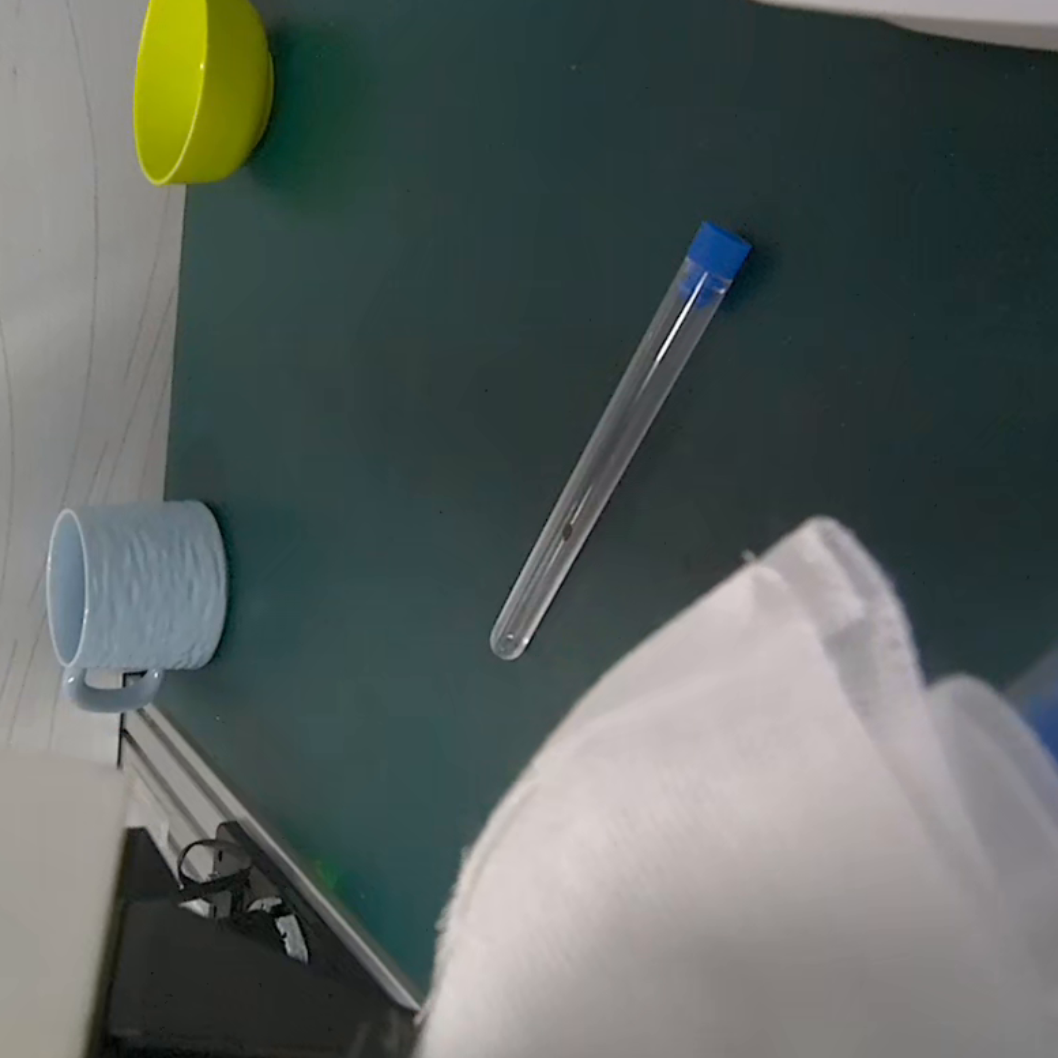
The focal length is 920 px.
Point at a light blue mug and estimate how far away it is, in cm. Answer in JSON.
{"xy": [134, 591], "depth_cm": 52.5}
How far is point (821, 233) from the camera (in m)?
0.25
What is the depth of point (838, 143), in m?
0.25
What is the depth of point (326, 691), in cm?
46.4
